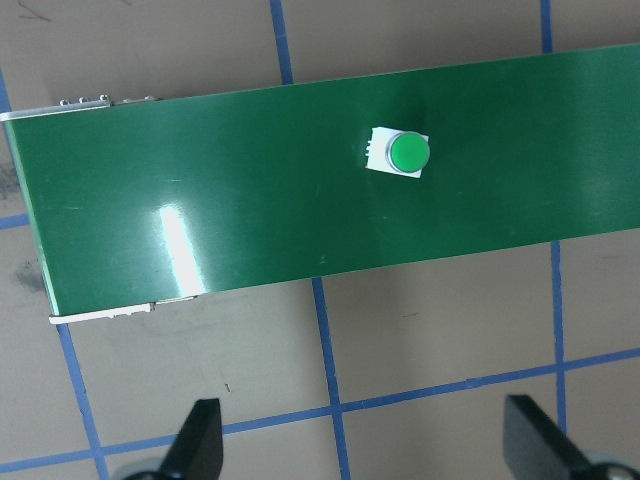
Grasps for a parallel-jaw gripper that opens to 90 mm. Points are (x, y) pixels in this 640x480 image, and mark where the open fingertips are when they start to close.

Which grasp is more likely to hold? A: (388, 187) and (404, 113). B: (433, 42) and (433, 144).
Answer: A

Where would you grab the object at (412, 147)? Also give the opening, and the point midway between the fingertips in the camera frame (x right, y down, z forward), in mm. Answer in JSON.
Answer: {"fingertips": [[394, 185], [396, 113]], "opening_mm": 53, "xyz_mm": [53, -66, 348]}

